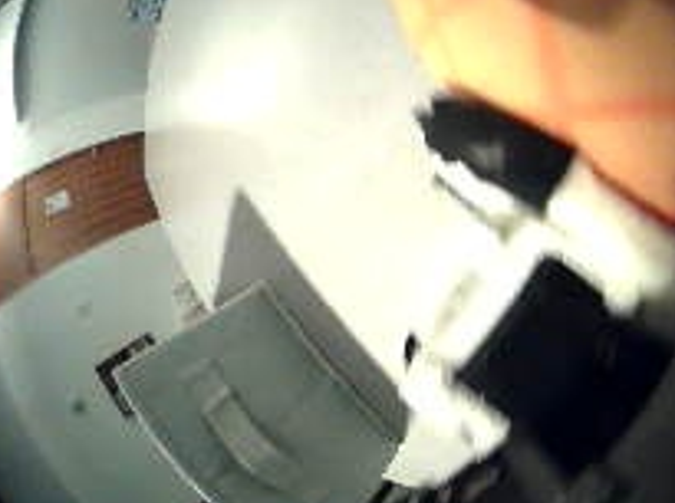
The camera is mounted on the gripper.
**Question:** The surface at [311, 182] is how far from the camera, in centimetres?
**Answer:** 14.6 cm.

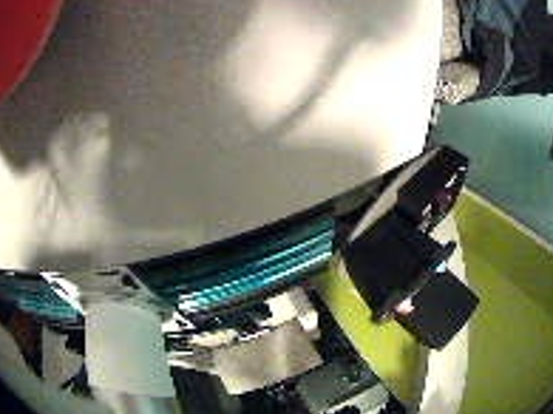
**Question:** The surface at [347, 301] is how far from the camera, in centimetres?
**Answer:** 176.8 cm.

